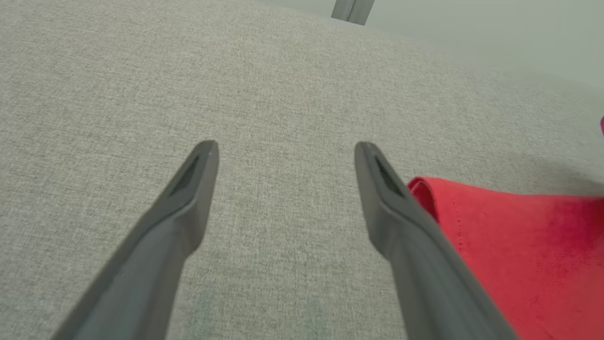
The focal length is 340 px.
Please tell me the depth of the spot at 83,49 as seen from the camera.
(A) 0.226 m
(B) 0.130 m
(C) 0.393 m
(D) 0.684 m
A
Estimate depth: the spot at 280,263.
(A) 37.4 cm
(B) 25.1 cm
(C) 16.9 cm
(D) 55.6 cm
C
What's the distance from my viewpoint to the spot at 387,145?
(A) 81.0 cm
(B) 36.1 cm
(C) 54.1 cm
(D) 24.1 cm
D
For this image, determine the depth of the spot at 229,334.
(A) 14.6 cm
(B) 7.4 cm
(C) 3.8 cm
A
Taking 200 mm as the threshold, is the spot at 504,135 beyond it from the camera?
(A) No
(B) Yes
B
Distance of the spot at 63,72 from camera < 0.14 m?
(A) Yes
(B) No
B
